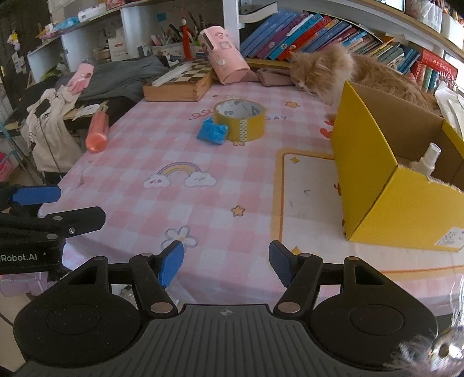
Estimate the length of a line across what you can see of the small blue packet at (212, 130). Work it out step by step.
Real span ≈ 4.4 cm
Edges: (201, 126), (226, 137)
Span in pixels = √((226 - 201)² + (137 - 126)²) = 27 px
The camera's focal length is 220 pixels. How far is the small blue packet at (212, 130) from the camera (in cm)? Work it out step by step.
Distance from the camera = focal length · real span / span in pixels = 220 · 4.4 / 27 = 35.9 cm
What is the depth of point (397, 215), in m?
0.167
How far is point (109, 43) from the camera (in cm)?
64.5
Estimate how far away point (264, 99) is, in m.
0.461
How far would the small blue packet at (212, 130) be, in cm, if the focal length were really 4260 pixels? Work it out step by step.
Distance from the camera = focal length · real span / span in pixels = 4260 · 4.4 / 27 = 694.2 cm
